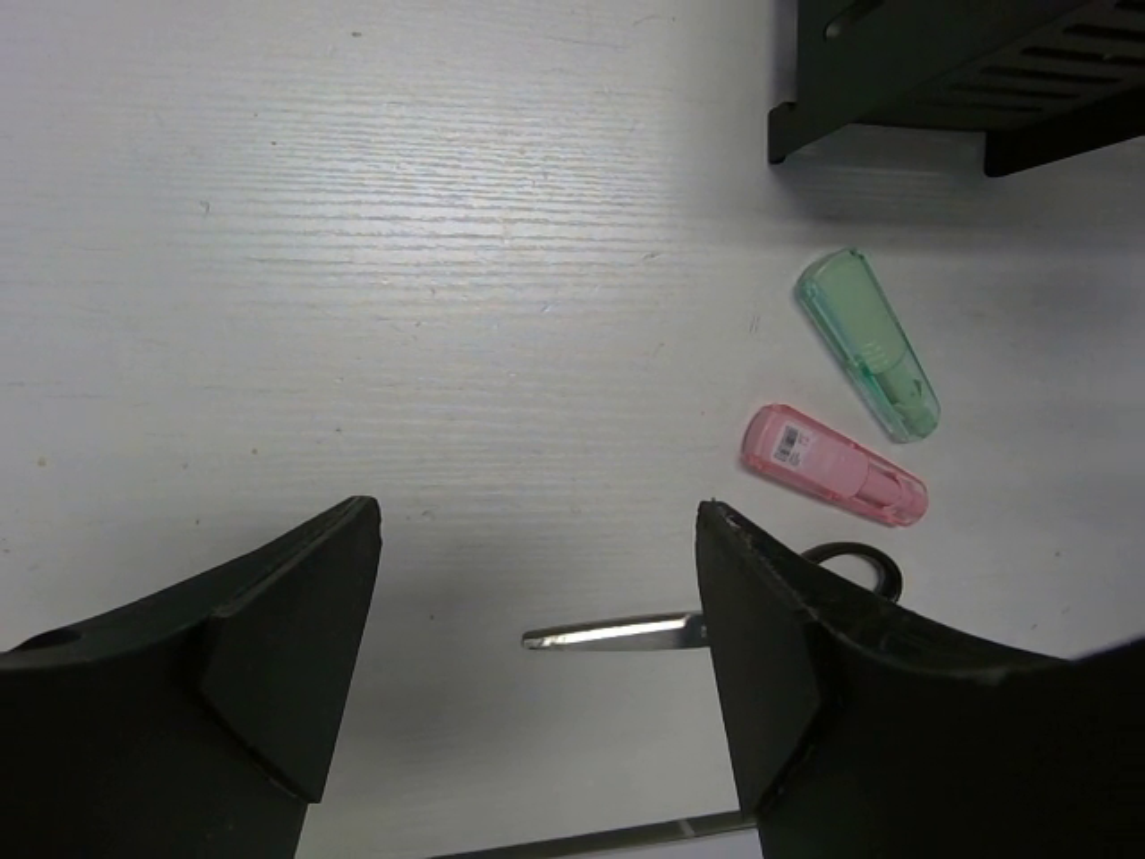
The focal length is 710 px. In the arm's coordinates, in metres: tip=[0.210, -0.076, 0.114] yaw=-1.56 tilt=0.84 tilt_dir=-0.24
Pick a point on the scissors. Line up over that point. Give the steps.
Scissors: pixel (682, 630)
Where the gripper would land: (468, 461)
Offset right in the picture: about 0.082 m
Offset up in the picture: about -0.069 m
Picture right, in the arm's axes = (cos(yaw), sin(yaw)) = (cos(-1.56), sin(-1.56)) = (0.011, -1.000)
Picture up, in the arm's axes = (-sin(yaw), cos(yaw)) = (1.000, 0.011)
Move = offset right * picture right + offset up * picture up = 0.082 * (0.011, -1.000) + (-0.069) * (1.000, 0.011) = (-0.068, -0.083) m
New position = tip + move = (0.210, -0.076) + (-0.068, -0.083) = (0.142, -0.159) m
Distance to move = sqrt((-0.068)^2 + (-0.083)^2) = 0.107 m
Already lined up (within 0.02 m)? 0.107 >= 0.02, so no
